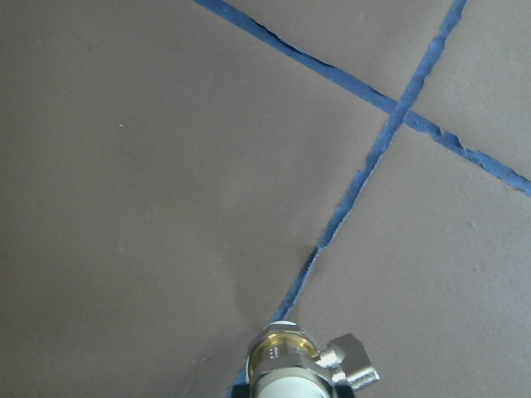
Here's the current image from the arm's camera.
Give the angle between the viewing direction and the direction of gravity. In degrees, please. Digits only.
1
